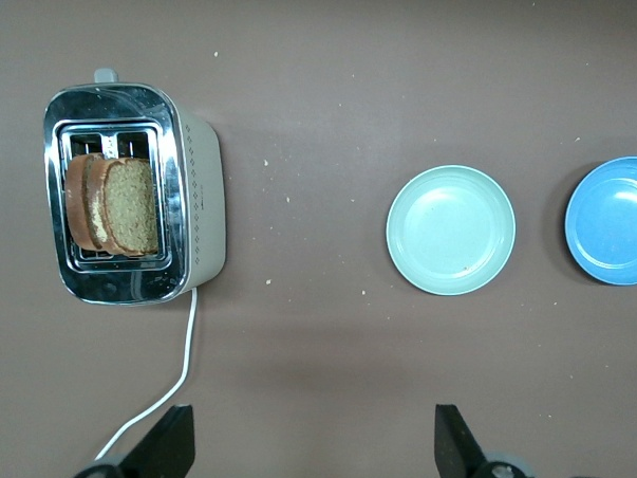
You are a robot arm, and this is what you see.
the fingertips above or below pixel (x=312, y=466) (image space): Above
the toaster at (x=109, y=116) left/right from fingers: Left 246 mm
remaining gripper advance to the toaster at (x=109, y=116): 300 mm
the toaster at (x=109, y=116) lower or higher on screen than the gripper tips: Higher
